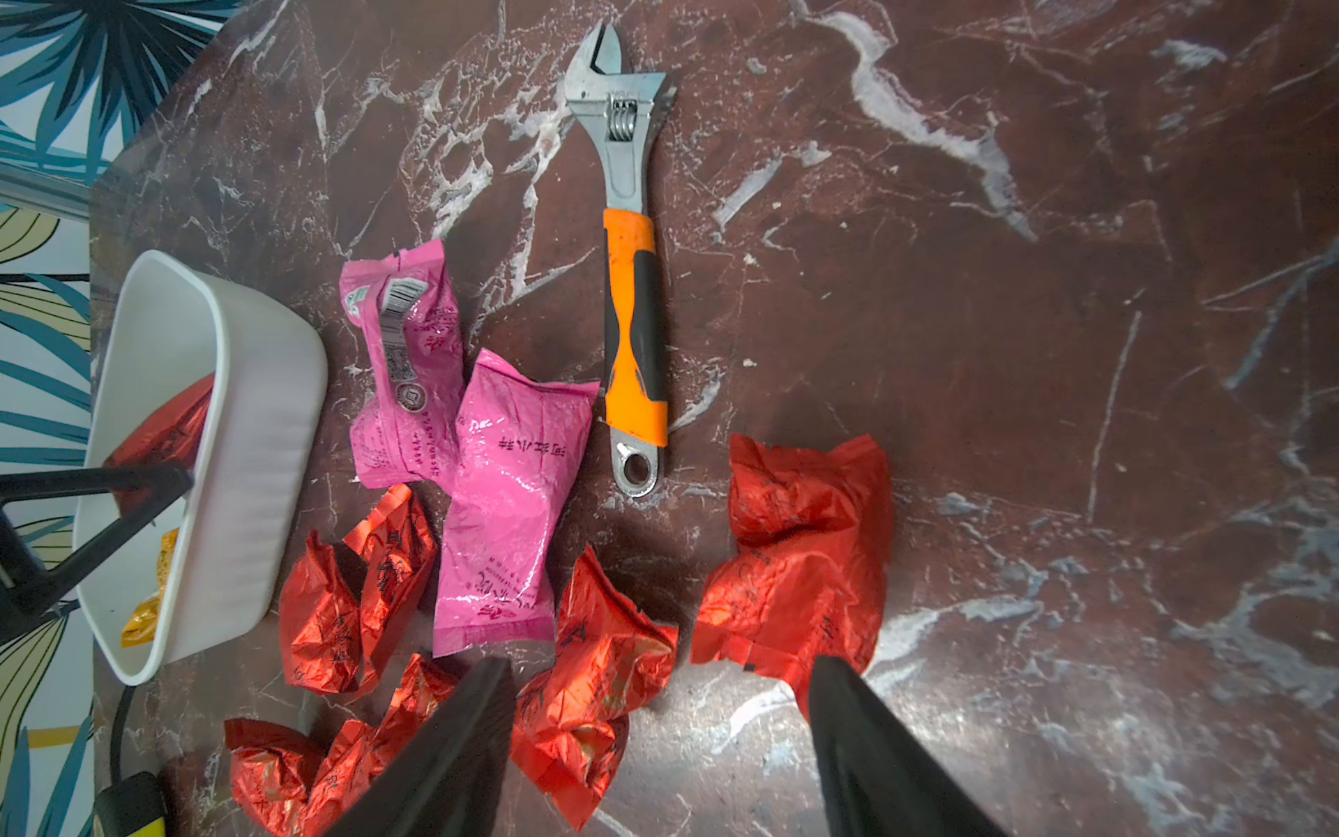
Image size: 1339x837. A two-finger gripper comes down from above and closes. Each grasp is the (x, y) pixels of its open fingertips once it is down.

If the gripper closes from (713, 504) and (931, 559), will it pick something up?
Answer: Yes

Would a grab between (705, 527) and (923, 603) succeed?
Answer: Yes

